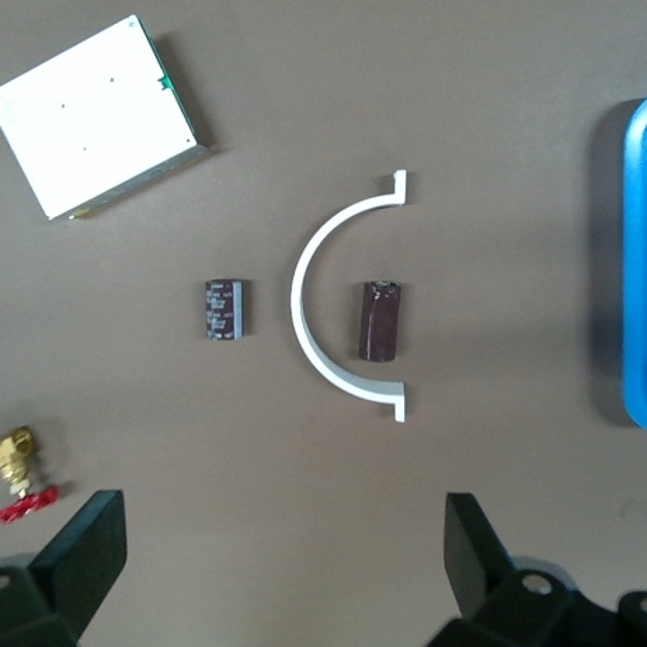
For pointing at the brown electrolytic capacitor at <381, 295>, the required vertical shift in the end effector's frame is up.
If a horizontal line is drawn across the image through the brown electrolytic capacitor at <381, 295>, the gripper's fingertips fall below it.
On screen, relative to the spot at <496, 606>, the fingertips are higher.
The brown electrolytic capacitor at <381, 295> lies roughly 0.27 metres from the fingertips.
